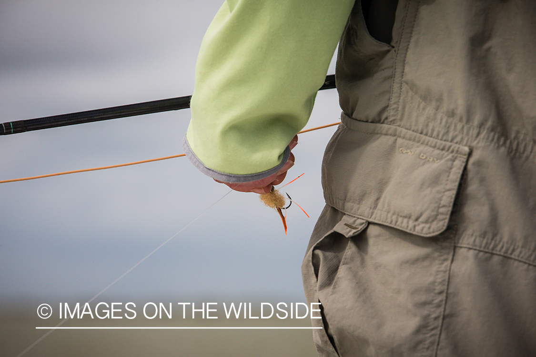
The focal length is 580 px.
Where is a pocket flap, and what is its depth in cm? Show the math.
Location: (393, 175)
Opposite edges: (324, 157), (455, 193)
Apparent size = sqrt((455 - 324)**2 + (193 - 157)**2) = 136 px
Physical size ~ 15.5 cm
Depth = focal length * physical size / apparent size = 580 * 15.5 / 136 = 66.1 cm
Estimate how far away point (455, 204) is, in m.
0.627
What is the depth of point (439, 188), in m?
0.627
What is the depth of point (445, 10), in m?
0.631
